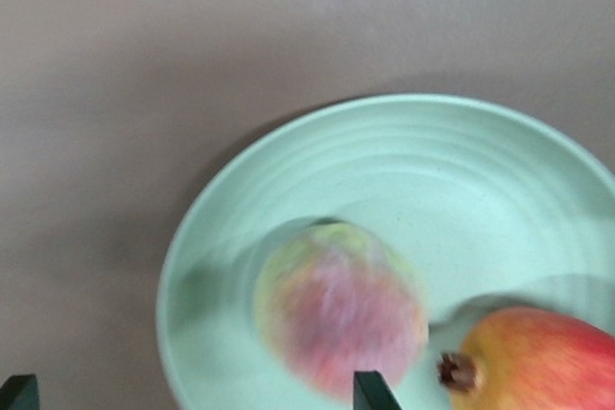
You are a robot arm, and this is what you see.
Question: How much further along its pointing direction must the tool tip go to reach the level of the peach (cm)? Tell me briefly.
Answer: About 5.0cm.

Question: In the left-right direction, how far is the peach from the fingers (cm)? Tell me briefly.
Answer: From here, 5.4cm right.

